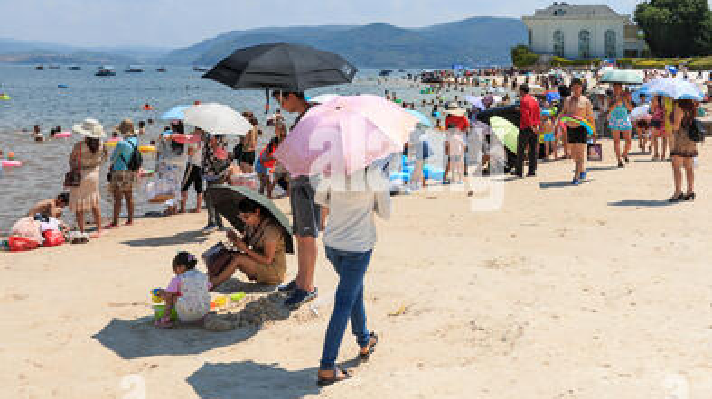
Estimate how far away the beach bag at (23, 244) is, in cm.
921.9
